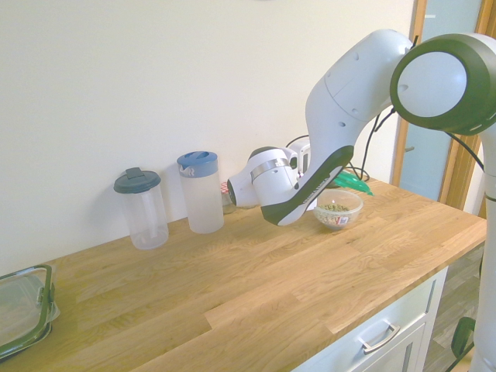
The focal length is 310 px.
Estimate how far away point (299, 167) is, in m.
0.789
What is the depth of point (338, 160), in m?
0.528
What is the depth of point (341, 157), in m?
0.526
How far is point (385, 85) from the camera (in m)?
0.435
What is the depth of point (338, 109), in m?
0.482
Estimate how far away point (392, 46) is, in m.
0.415
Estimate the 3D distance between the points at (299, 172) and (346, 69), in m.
0.379
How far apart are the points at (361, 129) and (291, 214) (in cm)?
22.1
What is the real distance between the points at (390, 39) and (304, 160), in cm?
41.1
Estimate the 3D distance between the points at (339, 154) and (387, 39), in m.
0.182
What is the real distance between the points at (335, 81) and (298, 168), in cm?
34.0
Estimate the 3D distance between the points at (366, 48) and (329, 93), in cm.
7.9
